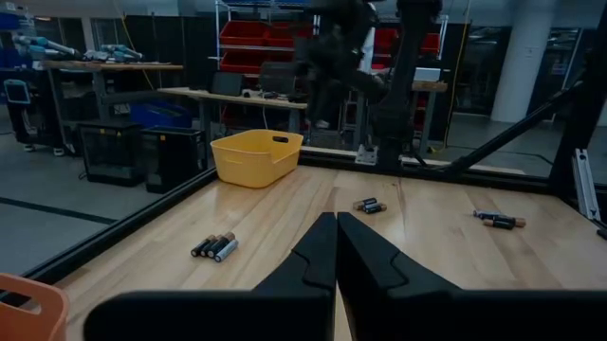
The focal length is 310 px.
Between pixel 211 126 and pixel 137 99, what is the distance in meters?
0.847

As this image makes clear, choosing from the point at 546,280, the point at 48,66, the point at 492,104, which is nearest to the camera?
the point at 546,280

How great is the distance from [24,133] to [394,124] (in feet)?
13.740

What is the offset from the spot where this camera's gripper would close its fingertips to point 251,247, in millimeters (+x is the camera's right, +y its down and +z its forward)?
(-84, 83, 314)

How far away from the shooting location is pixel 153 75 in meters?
3.782

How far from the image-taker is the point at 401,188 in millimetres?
660

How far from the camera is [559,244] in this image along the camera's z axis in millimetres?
468

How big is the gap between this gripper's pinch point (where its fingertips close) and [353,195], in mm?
507

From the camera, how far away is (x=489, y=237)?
47.9cm

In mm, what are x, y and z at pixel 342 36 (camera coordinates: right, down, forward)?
(59, -218, 486)

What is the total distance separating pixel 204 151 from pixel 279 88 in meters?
1.031

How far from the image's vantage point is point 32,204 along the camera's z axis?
7.268 ft

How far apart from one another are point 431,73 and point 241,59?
213.3 centimetres

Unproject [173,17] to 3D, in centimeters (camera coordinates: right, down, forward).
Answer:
(-173.9, -205.0, 400.0)

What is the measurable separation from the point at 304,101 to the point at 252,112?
0.850 meters

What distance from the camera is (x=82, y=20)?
4.044 meters

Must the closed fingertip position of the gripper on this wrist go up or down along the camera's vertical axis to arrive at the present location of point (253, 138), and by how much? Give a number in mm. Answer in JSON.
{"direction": "up", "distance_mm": 105}

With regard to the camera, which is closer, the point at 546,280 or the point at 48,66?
the point at 546,280

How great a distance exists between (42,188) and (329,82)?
2973mm

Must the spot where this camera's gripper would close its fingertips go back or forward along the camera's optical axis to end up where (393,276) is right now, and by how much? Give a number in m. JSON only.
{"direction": "back", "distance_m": 0.047}

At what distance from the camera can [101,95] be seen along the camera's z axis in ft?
10.004

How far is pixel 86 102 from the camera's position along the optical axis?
326.1cm

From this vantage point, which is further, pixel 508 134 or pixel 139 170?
pixel 139 170

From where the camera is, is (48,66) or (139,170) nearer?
(139,170)

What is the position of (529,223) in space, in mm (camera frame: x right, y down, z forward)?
(392, 87, 533)

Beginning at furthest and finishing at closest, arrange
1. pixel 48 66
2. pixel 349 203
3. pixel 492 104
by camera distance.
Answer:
1. pixel 492 104
2. pixel 48 66
3. pixel 349 203

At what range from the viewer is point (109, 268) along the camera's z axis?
14.39 inches
